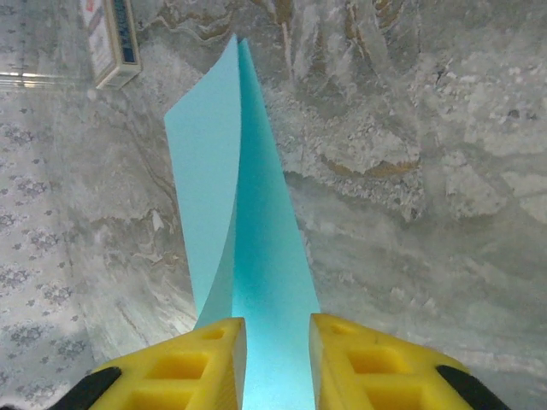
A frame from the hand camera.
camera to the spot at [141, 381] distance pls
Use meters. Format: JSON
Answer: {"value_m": 0.060}
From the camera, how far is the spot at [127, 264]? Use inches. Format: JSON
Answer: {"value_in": 14.5}
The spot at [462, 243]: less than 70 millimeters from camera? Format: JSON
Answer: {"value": false}
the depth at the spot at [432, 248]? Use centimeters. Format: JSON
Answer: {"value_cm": 10.7}
